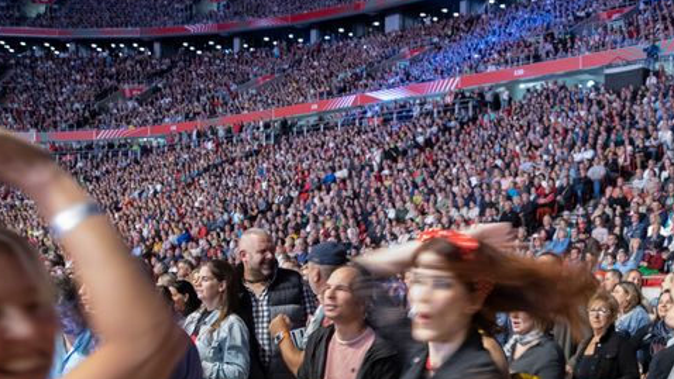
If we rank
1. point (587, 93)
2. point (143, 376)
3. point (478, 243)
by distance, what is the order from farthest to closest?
point (587, 93) → point (478, 243) → point (143, 376)

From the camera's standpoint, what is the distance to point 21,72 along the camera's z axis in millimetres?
51004

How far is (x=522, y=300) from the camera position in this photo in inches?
109

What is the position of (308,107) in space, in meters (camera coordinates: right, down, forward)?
(-1.15, -3.24, 36.86)

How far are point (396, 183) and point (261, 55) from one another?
87.5 ft

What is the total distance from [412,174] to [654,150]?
22.7 ft

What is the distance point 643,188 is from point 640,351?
28.7 feet

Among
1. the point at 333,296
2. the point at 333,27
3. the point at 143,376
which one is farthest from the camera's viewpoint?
the point at 333,27

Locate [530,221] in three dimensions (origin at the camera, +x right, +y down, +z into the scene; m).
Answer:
(3.54, 0.59, 16.84)

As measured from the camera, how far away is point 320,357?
4183 mm

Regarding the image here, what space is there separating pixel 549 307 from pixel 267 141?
1258 inches

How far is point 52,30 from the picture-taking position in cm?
5357

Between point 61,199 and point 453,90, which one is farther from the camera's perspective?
point 453,90

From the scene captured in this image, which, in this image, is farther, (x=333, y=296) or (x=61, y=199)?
(x=333, y=296)

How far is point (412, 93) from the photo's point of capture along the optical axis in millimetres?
33324

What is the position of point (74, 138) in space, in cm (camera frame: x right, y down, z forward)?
(-1244, -239, 4387)

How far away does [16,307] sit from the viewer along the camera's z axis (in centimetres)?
126

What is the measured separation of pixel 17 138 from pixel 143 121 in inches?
1712

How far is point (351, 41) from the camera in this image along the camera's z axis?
44.7 m

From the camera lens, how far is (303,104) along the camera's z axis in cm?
3712

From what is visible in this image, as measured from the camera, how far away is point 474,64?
3273cm

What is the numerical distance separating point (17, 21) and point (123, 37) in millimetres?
6360

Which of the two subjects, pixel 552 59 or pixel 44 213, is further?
pixel 552 59
